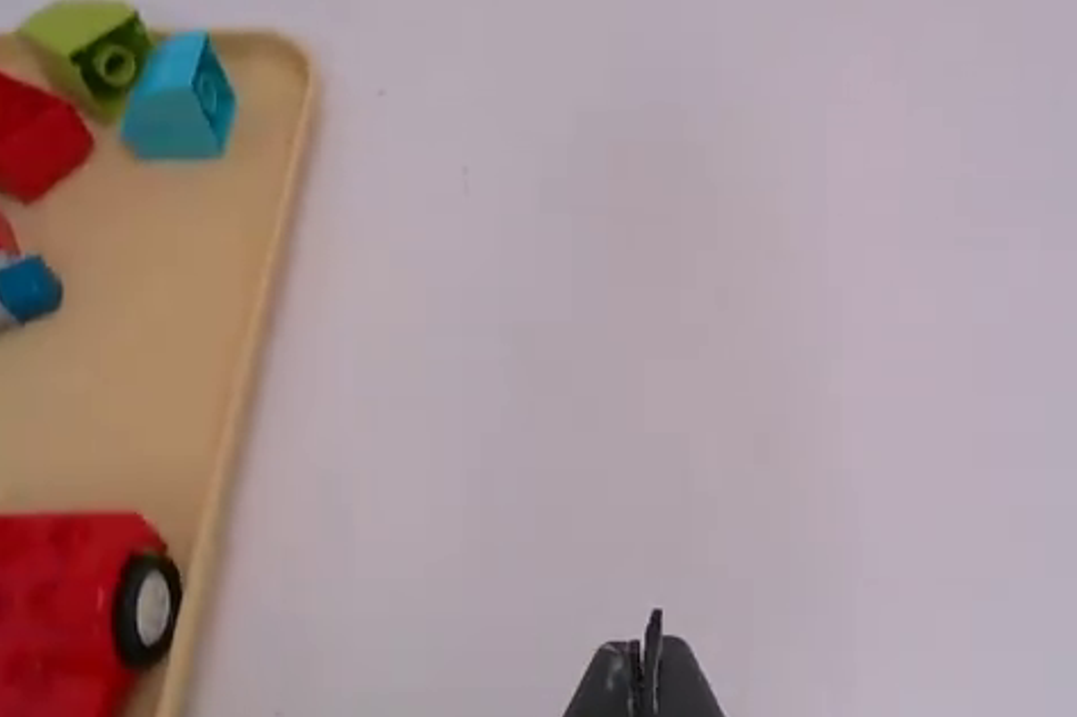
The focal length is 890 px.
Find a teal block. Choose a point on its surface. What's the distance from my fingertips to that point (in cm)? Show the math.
Where the fingertips would meet: pixel (632, 690), depth ≈ 9.5 cm
Teal block: pixel (181, 103), depth ≈ 29.9 cm
Ahead = object depth − fingertip depth = 29.9 − 9.5 = 20.4 cm
Right of the fingertips ≈ -15.2 cm
Down from the fingertips ≈ -12.4 cm
Straight-line distance = √(ahead² + right² + down²) = √(20.4² + (-15.2)² + (-12.4)²) = 28.3 cm
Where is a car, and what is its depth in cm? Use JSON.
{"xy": [23, 622], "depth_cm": 20.3}
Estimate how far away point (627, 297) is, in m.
0.29
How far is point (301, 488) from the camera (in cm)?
25.1
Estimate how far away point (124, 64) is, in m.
0.32
